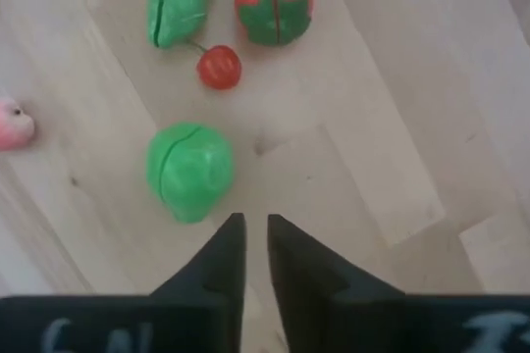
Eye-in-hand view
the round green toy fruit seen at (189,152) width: 4.8 cm.
